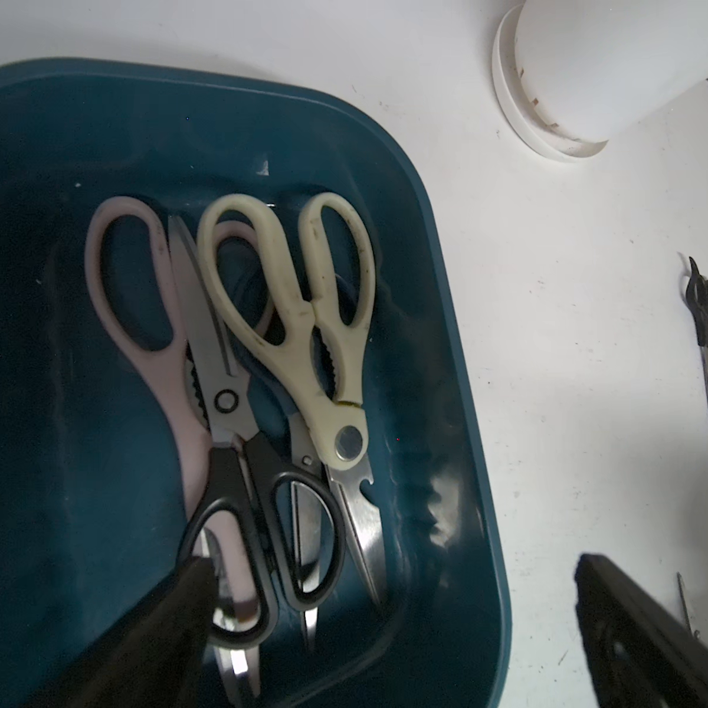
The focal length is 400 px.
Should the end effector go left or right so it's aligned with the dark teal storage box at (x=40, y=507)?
left

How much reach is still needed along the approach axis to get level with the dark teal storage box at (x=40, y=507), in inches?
About 1.6 in.

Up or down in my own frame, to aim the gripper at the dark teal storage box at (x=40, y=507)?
Down.

